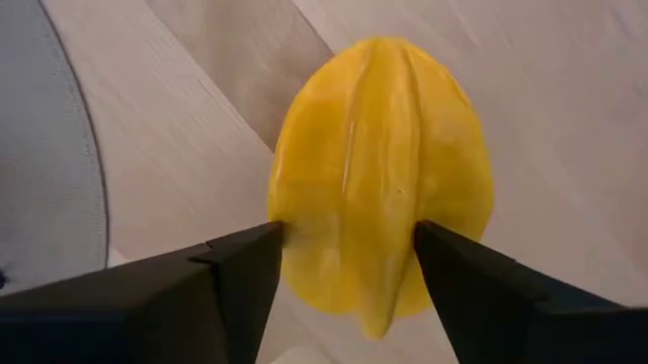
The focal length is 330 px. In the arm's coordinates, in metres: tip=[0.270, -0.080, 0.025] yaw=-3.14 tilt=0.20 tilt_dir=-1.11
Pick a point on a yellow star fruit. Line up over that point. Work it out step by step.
Yellow star fruit: pixel (380, 182)
Going straight down, the gripper lands at: (354, 239)
Offset right in the image ≈ 0.007 m
Offset up in the image ≈ 0.020 m
Image right, in the arm's axes = (cos(yaw), sin(yaw)) = (cos(-3.14), sin(-3.14)) = (-1.000, -0.002)
Image up, in the arm's axes = (-sin(yaw), cos(yaw)) = (0.002, -1.000)
Move = offset right × image right + offset up × image up = 0.007 × (-1.000, -0.002) + 0.020 × (0.002, -1.000) = (-0.007, -0.020) m
New position = tip + move = (0.270, -0.080) + (-0.007, -0.020) = (0.263, -0.100) m
Length of the move = √((-0.007)² + (-0.020)²) = 0.021 m
Lined up to begin with (within 0.02 m)? 0.021 ≥ 0.02, so no
